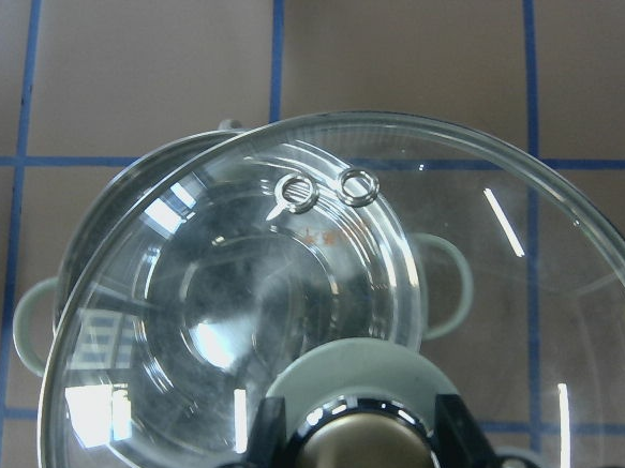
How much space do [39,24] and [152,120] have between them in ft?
0.509

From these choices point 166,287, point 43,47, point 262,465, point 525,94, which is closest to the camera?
point 262,465

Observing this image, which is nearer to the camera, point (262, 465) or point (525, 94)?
point (262, 465)

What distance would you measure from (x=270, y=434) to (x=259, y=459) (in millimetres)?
12

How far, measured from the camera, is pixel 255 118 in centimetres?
47.0

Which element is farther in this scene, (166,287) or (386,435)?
(166,287)

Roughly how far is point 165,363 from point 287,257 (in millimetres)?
70

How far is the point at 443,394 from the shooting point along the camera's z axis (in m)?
0.151

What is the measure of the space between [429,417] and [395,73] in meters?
0.384

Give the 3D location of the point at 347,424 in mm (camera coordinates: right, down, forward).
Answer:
(9, 51, 132)

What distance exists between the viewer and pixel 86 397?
0.199 m

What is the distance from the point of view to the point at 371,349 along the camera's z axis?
0.158 metres

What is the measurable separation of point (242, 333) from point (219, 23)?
36.5 cm

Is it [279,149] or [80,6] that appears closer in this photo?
[279,149]

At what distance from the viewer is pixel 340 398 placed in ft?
0.460

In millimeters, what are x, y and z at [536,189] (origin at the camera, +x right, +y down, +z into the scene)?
(87, -18, 190)

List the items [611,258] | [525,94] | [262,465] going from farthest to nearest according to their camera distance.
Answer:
[525,94] → [611,258] → [262,465]

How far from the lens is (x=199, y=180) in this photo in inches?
8.16

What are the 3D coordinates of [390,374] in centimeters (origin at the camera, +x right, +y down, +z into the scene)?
(2.4, 4.3, 15.2)

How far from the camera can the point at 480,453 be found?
0.117 metres

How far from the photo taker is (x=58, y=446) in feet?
0.624

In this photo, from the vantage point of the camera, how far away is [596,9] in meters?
0.459

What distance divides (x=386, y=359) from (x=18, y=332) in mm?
292
